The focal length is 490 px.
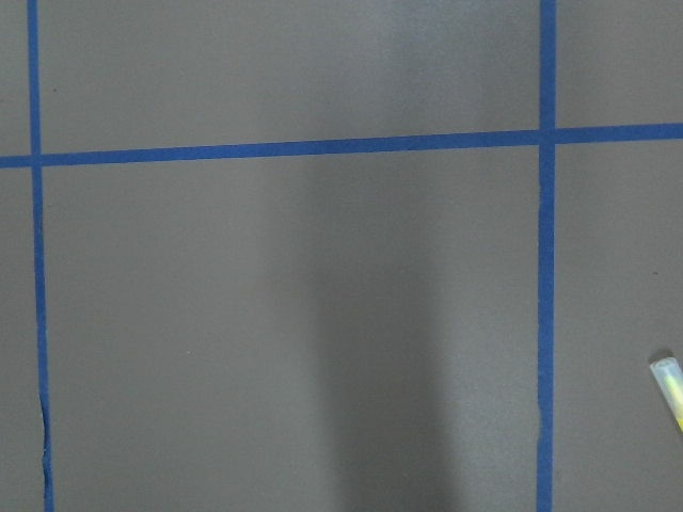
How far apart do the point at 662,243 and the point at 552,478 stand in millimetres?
173

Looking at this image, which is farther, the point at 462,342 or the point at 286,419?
the point at 286,419

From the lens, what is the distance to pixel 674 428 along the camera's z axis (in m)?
0.32

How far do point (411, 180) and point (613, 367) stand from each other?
18.3 centimetres

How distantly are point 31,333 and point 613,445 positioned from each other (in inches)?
18.22

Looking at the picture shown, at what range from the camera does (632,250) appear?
1.046ft

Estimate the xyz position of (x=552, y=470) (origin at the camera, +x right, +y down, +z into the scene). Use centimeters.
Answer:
(14.4, 14.9, 33.6)

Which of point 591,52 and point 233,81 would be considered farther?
point 233,81

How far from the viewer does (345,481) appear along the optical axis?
0.37 metres

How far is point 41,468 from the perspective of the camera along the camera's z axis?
42.8cm

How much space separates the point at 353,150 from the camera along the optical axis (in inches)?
13.95

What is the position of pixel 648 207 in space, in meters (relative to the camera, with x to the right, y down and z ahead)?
(0.197, -0.030, 0.315)

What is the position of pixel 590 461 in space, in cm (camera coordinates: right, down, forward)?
(16.8, 14.0, 33.1)

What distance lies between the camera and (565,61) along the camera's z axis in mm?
321

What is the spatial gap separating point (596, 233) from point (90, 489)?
1.471ft

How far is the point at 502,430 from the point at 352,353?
0.12m

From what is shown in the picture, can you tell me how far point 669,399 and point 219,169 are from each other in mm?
348

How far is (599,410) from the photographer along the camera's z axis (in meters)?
0.33

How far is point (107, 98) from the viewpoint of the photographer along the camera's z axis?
0.40 meters

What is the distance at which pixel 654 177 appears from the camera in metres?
0.31
